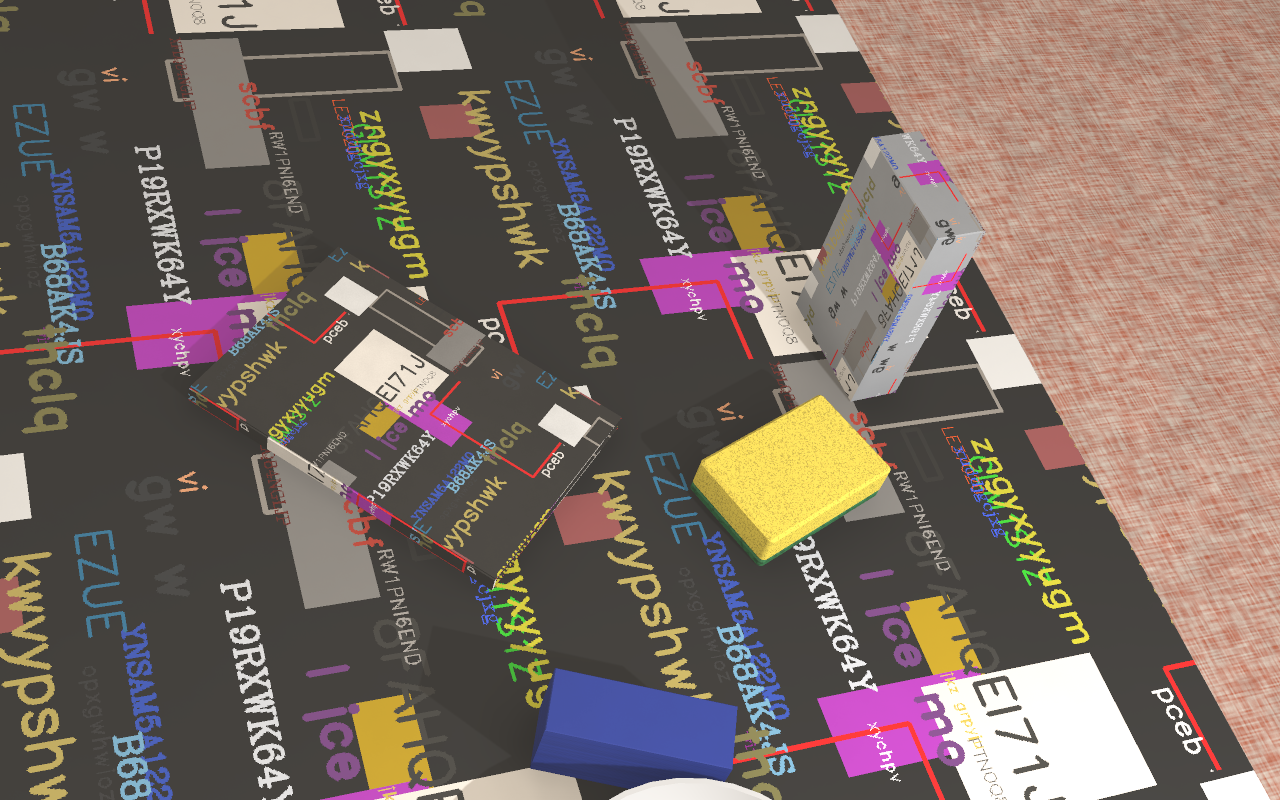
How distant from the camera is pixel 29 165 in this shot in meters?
1.097

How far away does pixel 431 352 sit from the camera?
1.062m

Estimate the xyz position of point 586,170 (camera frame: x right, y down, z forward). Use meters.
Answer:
(-0.040, -0.170, 1.213)

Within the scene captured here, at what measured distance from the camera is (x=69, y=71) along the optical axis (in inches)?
45.56

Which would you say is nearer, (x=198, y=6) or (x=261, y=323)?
(x=261, y=323)

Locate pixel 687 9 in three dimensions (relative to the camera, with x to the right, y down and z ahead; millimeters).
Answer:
(39, -323, 1354)

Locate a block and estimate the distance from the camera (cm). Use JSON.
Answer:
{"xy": [630, 733], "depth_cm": 88.7}

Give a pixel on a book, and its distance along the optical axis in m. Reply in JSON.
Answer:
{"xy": [408, 414], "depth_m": 1.028}

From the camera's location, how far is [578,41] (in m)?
1.299

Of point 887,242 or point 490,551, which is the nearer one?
point 490,551

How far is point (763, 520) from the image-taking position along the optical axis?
101.6 cm

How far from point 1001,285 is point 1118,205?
0.924ft

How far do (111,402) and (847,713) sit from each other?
1.588 feet

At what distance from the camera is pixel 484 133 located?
1.213m

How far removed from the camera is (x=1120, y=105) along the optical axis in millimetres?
2471

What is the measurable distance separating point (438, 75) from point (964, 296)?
1.408 ft

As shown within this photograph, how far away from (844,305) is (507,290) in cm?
23.1

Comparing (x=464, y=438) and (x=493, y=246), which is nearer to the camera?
(x=464, y=438)

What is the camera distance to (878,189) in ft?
3.456
